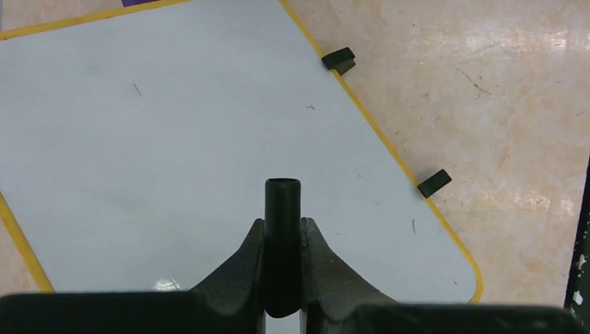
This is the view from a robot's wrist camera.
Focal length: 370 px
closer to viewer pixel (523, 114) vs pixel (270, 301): pixel (270, 301)
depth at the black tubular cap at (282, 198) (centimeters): 12.1
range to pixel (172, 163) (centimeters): 25.1
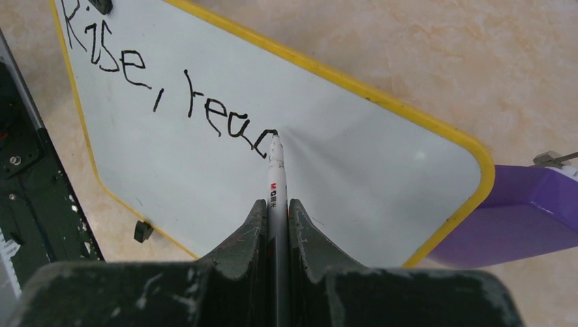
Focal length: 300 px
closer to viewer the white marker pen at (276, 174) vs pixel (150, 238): white marker pen at (276, 174)
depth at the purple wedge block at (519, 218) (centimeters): 17.4
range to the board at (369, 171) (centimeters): 17.8
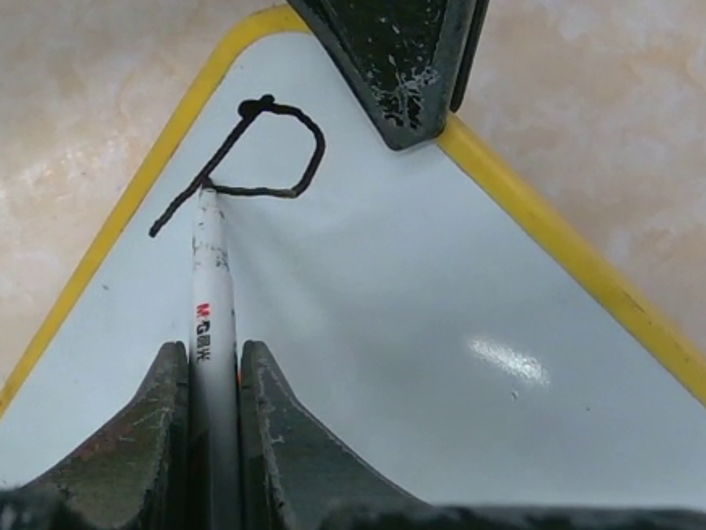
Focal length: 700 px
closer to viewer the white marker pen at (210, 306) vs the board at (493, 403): white marker pen
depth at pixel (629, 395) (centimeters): 15.9
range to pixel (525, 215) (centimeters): 15.2
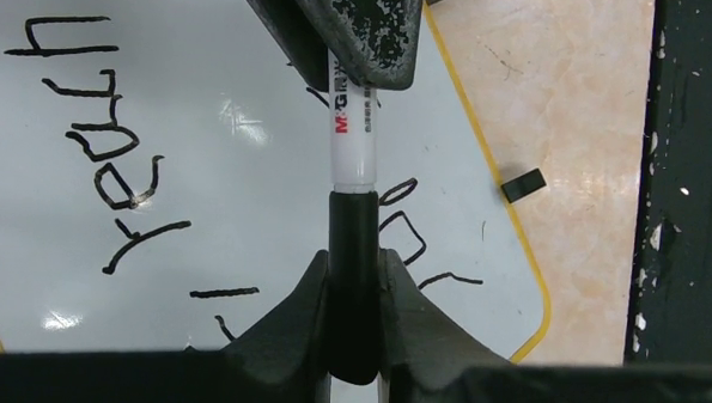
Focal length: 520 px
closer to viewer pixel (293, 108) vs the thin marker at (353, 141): thin marker at (353, 141)
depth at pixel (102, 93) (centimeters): 21.0
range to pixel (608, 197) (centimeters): 35.6
